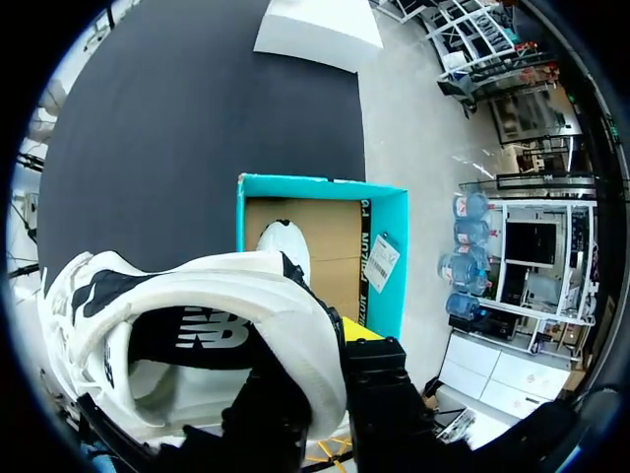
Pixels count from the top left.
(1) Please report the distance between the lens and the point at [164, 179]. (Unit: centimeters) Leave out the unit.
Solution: 29.3
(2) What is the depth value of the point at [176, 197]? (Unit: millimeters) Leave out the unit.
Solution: 309
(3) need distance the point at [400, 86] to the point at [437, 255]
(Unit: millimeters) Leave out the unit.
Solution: 1794
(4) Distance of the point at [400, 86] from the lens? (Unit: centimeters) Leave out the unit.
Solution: 157.9
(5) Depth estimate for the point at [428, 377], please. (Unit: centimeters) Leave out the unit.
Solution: 215.5
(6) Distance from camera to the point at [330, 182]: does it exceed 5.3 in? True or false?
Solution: True
